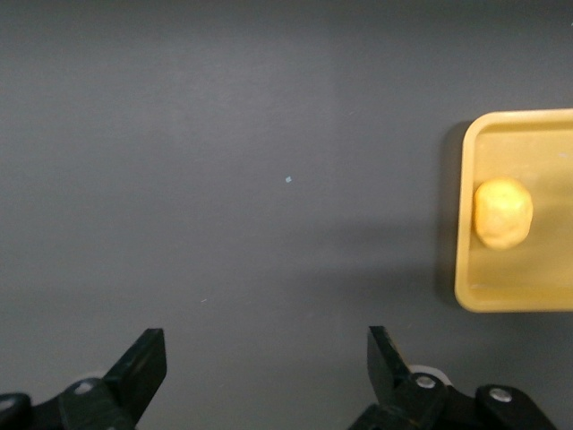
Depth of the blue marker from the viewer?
No blue marker in this image
Does the tray lie beyond 24 centimeters of the camera? Return a boolean.
True
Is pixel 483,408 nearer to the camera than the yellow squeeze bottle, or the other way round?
Not found
